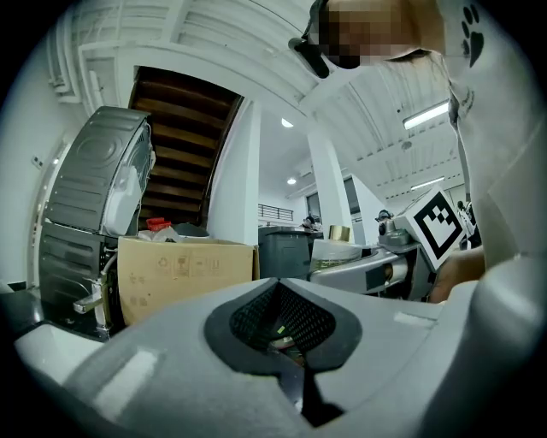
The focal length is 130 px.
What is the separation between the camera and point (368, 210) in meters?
4.890

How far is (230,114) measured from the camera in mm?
1238

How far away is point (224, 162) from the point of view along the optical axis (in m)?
1.720

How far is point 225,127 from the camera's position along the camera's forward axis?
134.5cm

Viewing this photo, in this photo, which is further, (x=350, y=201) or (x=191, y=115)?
(x=350, y=201)

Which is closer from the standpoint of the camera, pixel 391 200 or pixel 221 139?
pixel 221 139

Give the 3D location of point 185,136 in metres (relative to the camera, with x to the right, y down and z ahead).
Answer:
(-1.089, -0.990, 1.245)

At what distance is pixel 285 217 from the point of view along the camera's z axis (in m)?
6.269

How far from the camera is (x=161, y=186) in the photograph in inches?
60.94

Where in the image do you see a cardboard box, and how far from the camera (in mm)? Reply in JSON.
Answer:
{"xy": [184, 270], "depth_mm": 361}

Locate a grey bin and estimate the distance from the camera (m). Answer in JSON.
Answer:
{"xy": [286, 252], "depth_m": 1.034}

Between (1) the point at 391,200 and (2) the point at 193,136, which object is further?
(1) the point at 391,200

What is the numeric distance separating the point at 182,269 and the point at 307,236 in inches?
43.59

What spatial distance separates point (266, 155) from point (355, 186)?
4374mm

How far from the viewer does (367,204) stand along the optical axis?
4936 millimetres

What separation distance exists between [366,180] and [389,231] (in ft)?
11.820

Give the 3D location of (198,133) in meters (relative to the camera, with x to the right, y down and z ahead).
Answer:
(-0.975, -1.069, 1.346)

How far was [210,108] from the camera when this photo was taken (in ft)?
3.789

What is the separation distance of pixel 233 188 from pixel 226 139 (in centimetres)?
126.5
